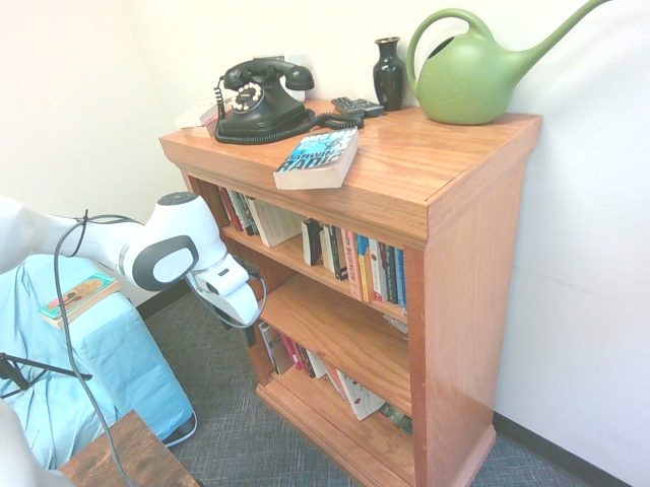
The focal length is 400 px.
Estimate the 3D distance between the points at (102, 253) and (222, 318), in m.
0.289
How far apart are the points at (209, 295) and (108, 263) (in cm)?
19.9
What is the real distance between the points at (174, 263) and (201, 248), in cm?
6.2
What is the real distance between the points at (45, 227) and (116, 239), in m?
0.107
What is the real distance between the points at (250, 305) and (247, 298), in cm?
1.6
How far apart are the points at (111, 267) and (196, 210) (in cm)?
17.8
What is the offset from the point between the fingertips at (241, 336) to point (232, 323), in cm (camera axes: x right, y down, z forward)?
-2.6, -2.4, 2.4
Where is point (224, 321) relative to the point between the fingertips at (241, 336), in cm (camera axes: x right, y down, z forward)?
-3.8, -3.2, 0.9
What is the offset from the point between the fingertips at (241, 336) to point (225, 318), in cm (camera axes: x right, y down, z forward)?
-3.5, -3.8, 0.8
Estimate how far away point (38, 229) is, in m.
0.527
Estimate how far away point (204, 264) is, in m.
0.716
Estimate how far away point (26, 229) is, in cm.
49.8
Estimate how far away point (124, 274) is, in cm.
65.5
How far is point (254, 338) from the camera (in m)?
0.834
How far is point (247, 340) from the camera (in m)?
0.819
